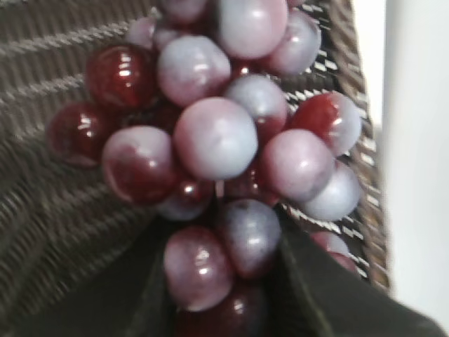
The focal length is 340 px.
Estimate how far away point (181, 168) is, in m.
0.082
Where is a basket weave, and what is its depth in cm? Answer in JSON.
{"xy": [49, 211], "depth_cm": 19.6}
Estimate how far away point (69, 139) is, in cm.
9.2
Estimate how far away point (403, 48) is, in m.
0.294
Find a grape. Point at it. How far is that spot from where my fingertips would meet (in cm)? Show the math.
Where the fingertips would meet: at (222, 228), depth ~ 12.1 cm
Grape: at (218, 140), depth ~ 7.4 cm
Ahead = object depth - fingertip depth = 7.4 - 12.1 = -4.7 cm
Right of the fingertips ~ 0.0 cm
Down from the fingertips ~ -2.9 cm
Distance = sqrt(ahead**2 + right**2 + down**2) = sqrt((-4.7)**2 + 0.0**2 + (-2.9)**2) = 5.5 cm
